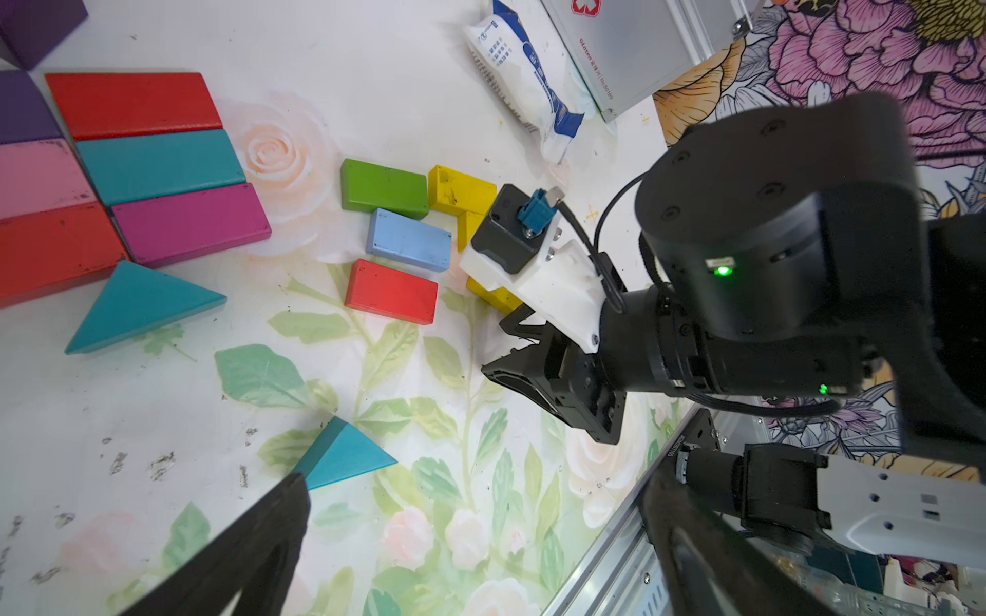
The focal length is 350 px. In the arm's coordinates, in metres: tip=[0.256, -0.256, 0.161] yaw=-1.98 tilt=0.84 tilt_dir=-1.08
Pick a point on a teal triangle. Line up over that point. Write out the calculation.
Teal triangle: pixel (139, 309)
Going straight down, the gripper lands at: (343, 416)
Offset right in the picture ≈ -0.096 m
Offset up in the picture ≈ 0.055 m
Picture right, in the arm's axes = (cos(yaw), sin(yaw)) = (cos(-1.98), sin(-1.98)) = (-0.398, -0.917)
Picture up, in the arm's axes = (-sin(yaw), cos(yaw)) = (0.917, -0.398)
Move = offset right · picture right + offset up · picture up = -0.096 · (-0.398, -0.917) + 0.055 · (0.917, -0.398) = (0.089, 0.066) m
New position = tip + move = (0.256, -0.256) + (0.089, 0.066) = (0.345, -0.190) m
Distance to move = √(0.089² + 0.066²) = 0.111 m
Already lined up (within 0.02 m)? 0.111 ≥ 0.02, so no
